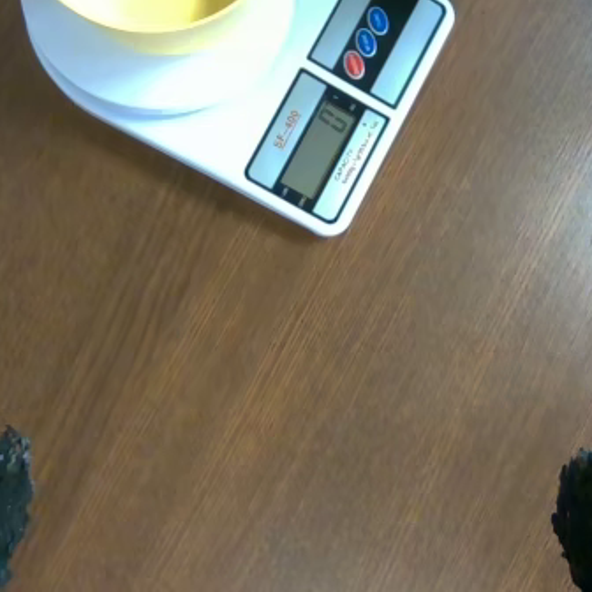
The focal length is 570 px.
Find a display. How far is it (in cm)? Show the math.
Position in the image: (332, 125)
Opposite edges: (296, 190), (340, 110)
Span in pixels = √((340 - 296)² + (190 - 110)²) = 91 px
Real span ≈ 5.0 cm
Distance from the camera = focal length × real span / span in pixels = 570 × 5.0 / 91 = 31.3 cm
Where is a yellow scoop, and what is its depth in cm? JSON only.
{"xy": [168, 0], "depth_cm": 29.0}
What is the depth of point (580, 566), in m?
0.09
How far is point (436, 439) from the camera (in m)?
0.31
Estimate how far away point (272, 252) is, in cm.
31.9
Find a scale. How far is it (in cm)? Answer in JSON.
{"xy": [277, 108], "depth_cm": 30.5}
